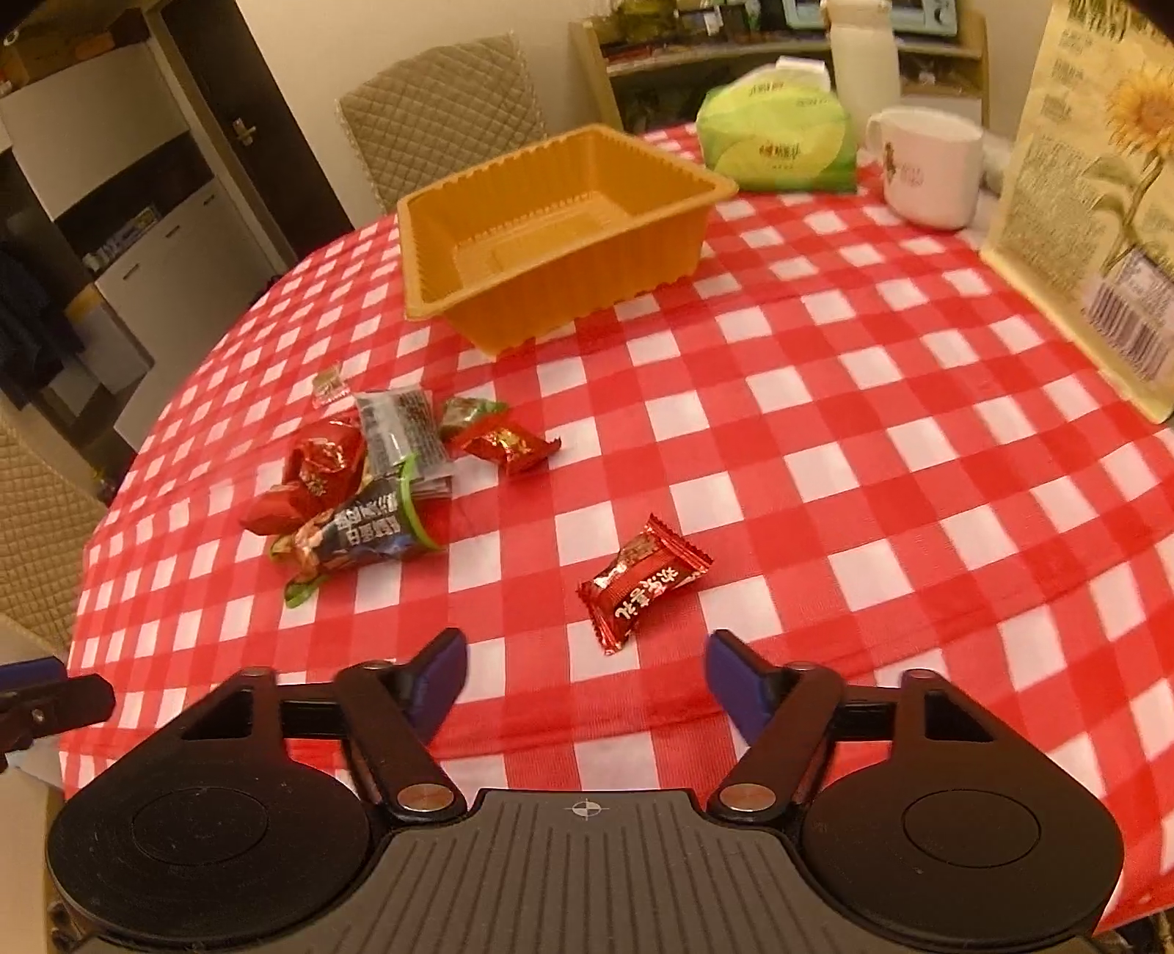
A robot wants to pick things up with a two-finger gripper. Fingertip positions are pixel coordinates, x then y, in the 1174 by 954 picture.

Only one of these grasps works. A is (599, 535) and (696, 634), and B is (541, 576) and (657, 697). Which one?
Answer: A

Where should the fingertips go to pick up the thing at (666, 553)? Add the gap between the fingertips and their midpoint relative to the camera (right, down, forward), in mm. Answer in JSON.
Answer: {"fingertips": [[604, 546], [685, 626]], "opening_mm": 52, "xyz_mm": [23, 31, 221]}

